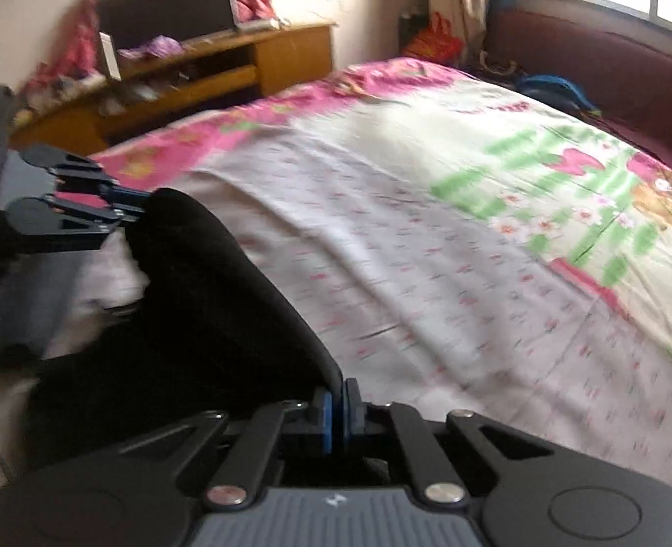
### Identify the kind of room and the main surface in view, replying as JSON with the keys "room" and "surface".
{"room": "bedroom", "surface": "bed covered with patterned bedding"}

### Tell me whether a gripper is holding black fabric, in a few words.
Yes, it's holding black fabric.

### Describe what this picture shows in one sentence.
Two black grippers hold up a piece of black cloth over a bed with floral bedding, with a wooden cabinet in the background.

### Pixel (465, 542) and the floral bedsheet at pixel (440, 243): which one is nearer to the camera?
pixel (465, 542)

